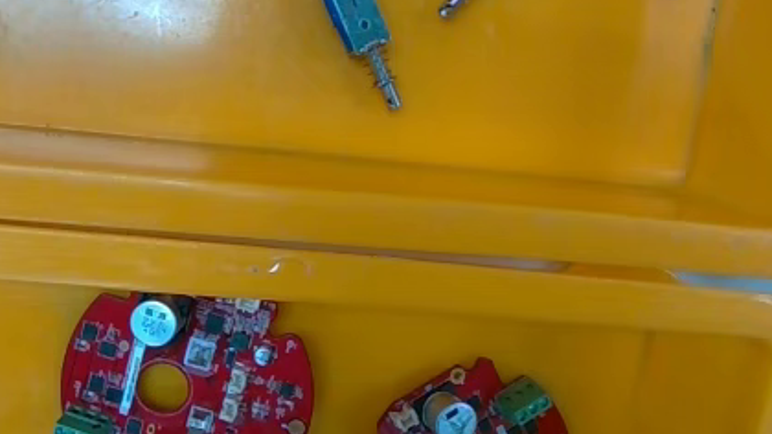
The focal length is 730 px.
Planning a pinch grasp on the green terminal block at column 522, row 399: how wide is it?
Answer:
1.8 centimetres
